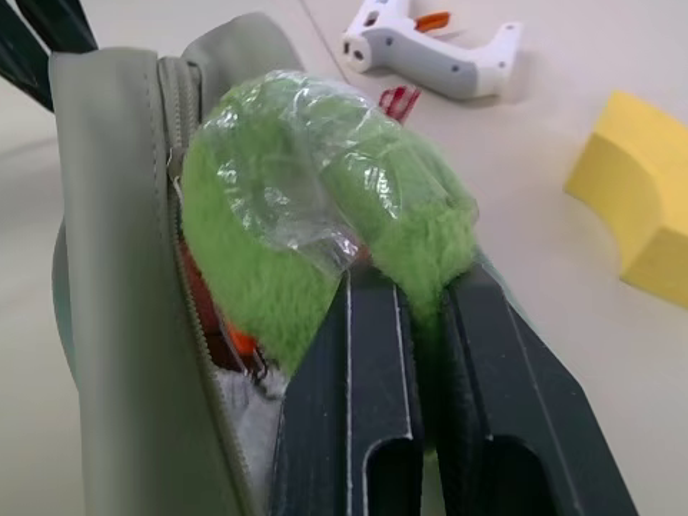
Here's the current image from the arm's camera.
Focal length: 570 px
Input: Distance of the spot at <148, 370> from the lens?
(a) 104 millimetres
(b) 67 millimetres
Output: a
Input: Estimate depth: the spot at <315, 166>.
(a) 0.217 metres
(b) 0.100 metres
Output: b
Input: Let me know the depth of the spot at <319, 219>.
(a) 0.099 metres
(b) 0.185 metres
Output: a
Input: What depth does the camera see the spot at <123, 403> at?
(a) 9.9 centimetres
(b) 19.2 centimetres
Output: a
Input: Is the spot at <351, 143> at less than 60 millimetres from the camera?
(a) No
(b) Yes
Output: a
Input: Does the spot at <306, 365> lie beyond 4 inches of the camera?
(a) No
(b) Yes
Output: a
